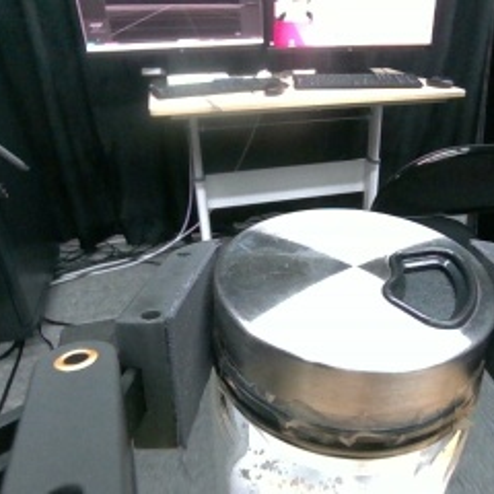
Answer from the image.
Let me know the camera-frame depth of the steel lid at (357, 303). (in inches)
3.0 in
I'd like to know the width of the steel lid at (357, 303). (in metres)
0.046 m
